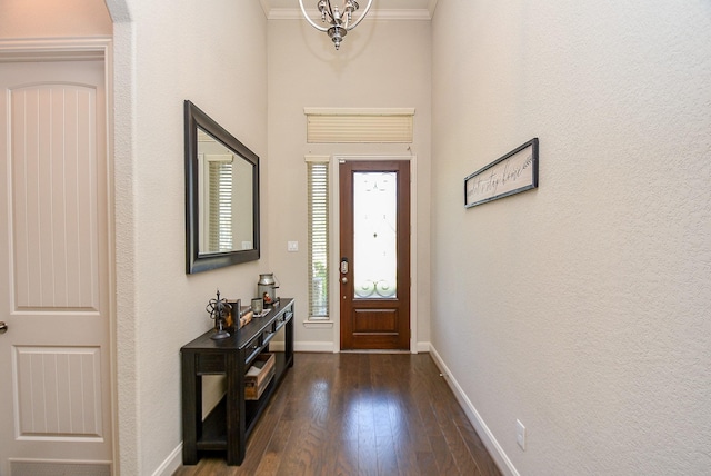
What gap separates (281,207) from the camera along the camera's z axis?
12.4 feet

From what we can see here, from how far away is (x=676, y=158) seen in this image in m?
0.83

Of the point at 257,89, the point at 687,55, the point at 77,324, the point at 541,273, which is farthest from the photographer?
the point at 257,89

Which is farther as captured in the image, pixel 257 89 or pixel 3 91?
pixel 257 89

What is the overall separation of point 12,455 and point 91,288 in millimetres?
1026

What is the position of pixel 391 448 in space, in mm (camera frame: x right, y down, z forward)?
(237, 1379, 2051)

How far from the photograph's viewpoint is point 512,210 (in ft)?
5.60

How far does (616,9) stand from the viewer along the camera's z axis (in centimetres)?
100

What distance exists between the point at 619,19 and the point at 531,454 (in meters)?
1.81

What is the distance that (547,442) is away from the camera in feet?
4.53

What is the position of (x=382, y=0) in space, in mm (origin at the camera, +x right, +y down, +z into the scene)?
(303, -2639, 3482)

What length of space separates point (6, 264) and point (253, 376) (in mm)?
1603

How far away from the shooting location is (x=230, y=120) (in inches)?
105

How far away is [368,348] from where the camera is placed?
3.78 m

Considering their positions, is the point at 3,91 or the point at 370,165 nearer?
the point at 3,91

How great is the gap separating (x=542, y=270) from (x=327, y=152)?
2.85 m

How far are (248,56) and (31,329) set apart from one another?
2.76 meters

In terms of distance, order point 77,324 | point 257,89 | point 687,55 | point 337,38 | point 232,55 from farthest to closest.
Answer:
point 257,89 > point 232,55 > point 337,38 > point 77,324 > point 687,55

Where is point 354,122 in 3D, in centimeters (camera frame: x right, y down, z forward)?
(-1, -137, 372)

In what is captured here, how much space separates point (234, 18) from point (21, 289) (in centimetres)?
258

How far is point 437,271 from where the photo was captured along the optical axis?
11.3ft

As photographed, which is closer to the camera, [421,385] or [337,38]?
[337,38]

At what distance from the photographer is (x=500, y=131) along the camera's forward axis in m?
1.84
